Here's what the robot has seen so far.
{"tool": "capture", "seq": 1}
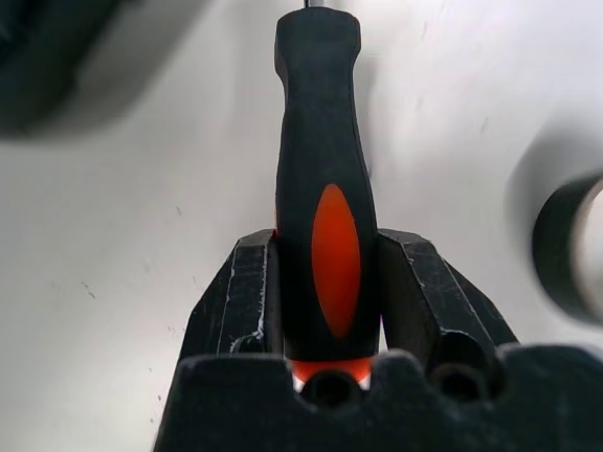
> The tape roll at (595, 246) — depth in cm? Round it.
12 cm
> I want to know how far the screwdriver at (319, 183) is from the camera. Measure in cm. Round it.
10 cm
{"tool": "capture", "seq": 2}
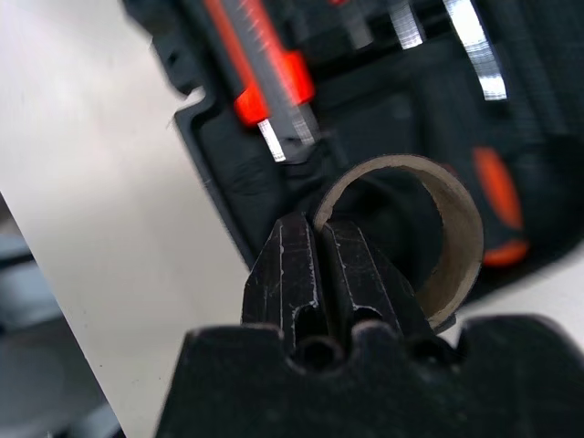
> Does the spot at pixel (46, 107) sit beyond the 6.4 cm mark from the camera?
yes
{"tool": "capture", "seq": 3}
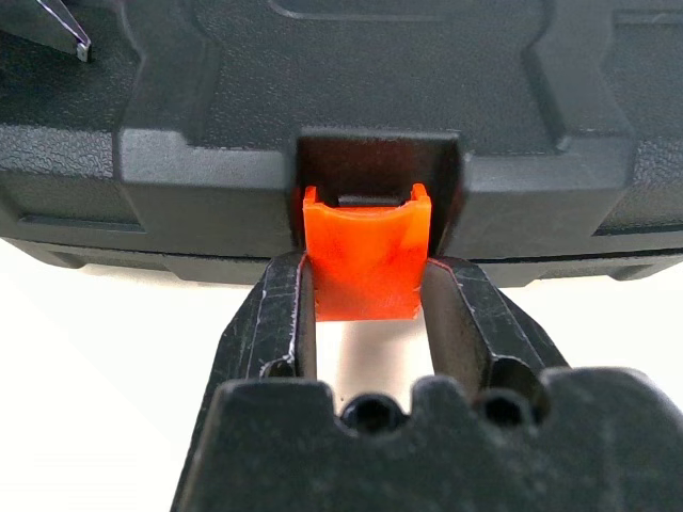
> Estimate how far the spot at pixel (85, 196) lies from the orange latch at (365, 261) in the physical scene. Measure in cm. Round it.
7 cm
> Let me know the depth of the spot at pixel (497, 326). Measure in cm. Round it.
7 cm
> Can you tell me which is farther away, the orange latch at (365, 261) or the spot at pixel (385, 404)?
the orange latch at (365, 261)
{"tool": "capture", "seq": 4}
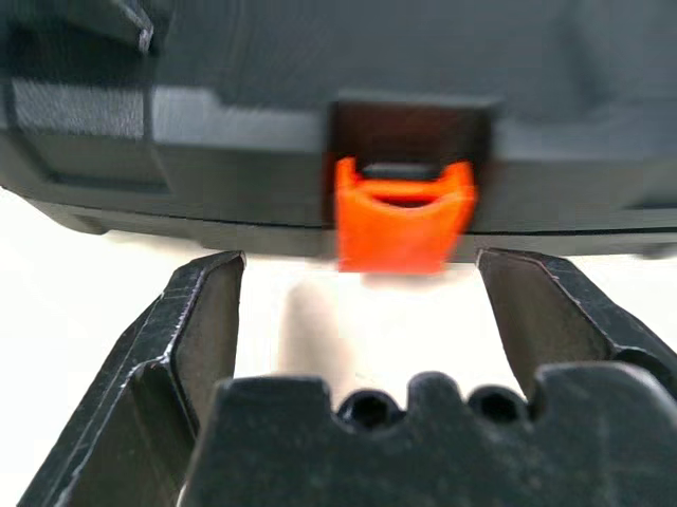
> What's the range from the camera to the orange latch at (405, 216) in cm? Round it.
9 cm
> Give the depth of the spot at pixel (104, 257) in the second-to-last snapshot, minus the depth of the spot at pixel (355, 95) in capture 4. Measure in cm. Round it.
4 cm
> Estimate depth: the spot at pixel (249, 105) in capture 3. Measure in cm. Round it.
9 cm
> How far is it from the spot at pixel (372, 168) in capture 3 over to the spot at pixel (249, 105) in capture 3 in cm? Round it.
3 cm
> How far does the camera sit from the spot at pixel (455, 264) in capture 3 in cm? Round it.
9 cm
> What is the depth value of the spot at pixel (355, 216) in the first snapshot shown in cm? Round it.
10 cm
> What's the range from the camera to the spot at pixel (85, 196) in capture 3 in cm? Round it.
10 cm
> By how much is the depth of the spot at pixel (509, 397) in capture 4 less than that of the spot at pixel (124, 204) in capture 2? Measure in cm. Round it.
10 cm
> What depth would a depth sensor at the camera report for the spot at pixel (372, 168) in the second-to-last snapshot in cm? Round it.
10 cm
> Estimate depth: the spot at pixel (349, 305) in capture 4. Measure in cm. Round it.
14 cm
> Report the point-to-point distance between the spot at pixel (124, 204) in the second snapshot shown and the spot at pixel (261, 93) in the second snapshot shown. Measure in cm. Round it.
8 cm
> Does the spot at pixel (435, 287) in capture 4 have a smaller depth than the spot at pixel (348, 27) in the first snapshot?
no
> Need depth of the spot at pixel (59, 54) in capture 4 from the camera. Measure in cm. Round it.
9 cm
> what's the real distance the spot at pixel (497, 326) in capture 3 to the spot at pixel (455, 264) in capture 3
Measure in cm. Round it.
3 cm
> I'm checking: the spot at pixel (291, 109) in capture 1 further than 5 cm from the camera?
yes
